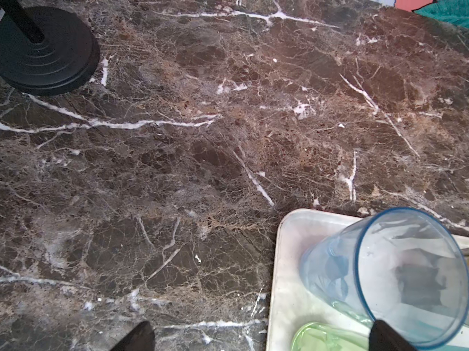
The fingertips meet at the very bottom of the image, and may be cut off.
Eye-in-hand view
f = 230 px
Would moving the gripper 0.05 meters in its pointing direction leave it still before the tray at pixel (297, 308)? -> yes
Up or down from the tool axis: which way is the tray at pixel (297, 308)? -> down
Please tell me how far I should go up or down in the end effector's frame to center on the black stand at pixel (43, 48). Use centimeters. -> up: 11.3
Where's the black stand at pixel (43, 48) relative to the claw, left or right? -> left
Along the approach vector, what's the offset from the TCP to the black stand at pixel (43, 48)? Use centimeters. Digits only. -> 25.7
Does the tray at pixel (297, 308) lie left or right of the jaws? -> right
